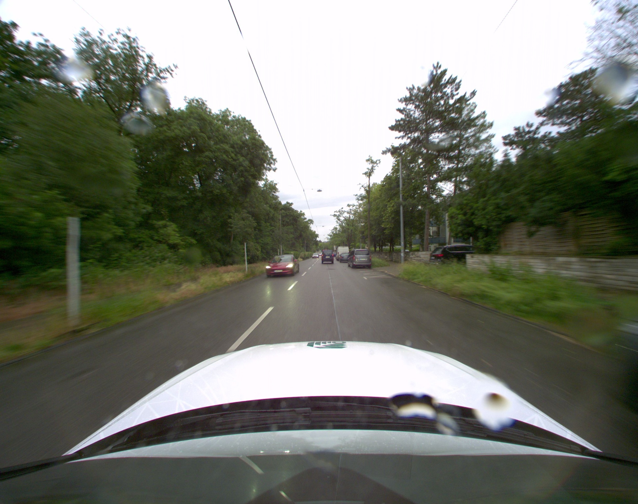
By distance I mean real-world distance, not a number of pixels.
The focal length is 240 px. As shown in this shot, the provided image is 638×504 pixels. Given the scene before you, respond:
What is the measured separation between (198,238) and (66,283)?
1453 cm

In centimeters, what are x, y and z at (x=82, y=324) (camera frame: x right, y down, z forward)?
(-529, 160, 523)

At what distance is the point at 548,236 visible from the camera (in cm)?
949

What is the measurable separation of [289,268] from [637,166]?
1461 centimetres

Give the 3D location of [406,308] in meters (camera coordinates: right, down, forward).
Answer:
(2.19, 1.53, 6.33)

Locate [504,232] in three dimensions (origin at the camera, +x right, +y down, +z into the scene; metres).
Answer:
(9.02, -0.91, 11.91)

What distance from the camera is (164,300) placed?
25.4 feet

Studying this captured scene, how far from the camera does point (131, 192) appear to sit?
6081 mm

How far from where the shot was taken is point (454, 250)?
55.2ft

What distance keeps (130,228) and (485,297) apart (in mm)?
18719

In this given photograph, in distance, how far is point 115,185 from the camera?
17.9ft

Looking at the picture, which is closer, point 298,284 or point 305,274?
point 298,284

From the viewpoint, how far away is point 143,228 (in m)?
22.0

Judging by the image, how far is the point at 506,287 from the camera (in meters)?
6.61

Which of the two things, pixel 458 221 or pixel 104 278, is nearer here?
pixel 104 278

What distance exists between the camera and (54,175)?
5164 millimetres

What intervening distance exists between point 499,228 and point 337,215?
147 feet

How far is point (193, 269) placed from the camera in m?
17.5

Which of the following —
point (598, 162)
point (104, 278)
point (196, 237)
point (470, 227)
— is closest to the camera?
point (598, 162)

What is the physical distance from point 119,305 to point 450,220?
16.0m

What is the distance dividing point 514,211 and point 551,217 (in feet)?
3.74

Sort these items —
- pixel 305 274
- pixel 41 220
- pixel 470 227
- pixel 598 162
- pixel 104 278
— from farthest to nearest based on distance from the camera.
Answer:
1. pixel 305 274
2. pixel 470 227
3. pixel 104 278
4. pixel 41 220
5. pixel 598 162

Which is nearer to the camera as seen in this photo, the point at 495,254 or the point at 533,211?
the point at 533,211
